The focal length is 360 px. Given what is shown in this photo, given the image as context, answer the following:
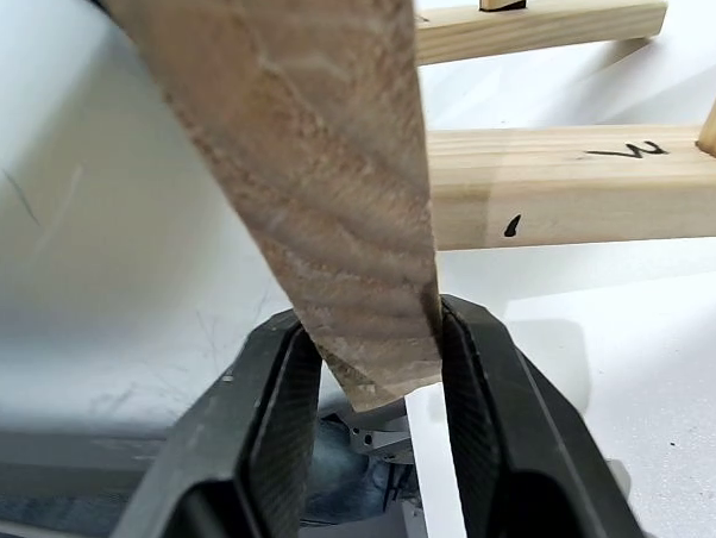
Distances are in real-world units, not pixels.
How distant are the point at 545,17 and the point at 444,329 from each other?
218mm

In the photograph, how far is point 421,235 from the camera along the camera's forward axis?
0.064m

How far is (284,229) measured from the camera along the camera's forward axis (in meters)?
0.062

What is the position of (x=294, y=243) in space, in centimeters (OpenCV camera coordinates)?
(-1.1, -0.4, 6.3)

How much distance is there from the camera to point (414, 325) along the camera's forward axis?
0.077 m

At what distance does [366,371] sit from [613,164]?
0.285 ft

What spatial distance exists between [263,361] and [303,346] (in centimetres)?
1.1

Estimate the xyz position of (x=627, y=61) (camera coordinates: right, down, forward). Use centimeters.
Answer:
(16.9, -13.0, 22.8)

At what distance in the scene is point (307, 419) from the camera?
7.6 cm

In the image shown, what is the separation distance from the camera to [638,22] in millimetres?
210

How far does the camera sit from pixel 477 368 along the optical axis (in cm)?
6.4

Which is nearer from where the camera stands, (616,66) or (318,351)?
(318,351)

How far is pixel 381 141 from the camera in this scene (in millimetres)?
58

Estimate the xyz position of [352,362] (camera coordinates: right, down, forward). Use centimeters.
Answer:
(-0.1, 2.2, 8.3)

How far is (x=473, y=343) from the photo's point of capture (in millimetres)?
67

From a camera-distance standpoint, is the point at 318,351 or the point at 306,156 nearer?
the point at 306,156

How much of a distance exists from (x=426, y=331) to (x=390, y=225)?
0.095ft

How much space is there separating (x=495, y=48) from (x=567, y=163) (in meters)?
0.156

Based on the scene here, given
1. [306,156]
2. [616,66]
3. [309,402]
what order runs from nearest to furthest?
[306,156] → [309,402] → [616,66]

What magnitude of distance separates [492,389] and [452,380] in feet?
0.063

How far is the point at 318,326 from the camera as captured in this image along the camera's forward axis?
0.073 m

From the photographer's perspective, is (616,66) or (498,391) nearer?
(498,391)

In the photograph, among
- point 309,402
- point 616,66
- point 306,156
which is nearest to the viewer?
point 306,156
